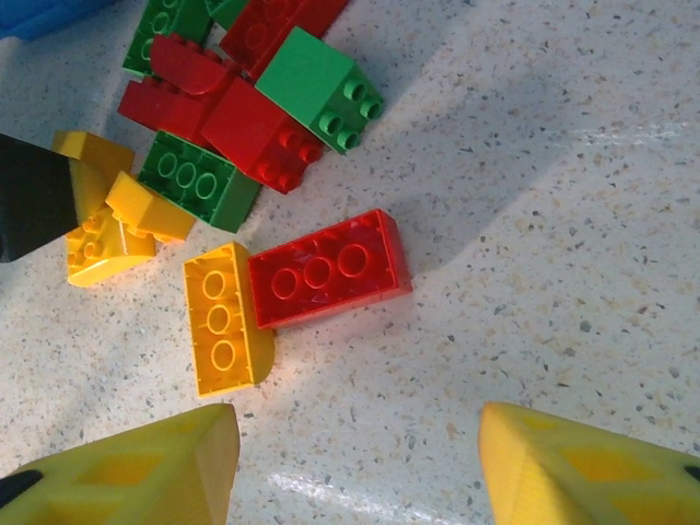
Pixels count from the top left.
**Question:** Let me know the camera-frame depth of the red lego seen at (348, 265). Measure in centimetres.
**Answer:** 16.7 cm

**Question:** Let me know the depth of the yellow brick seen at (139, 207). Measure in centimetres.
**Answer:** 21.0 cm

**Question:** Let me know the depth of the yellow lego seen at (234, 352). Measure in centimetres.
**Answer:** 18.2 cm

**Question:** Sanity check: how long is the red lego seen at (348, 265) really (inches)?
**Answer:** 2.6 in

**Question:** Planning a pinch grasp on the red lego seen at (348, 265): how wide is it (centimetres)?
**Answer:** 3.3 cm

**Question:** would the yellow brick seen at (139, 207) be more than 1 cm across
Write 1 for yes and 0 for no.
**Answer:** 1

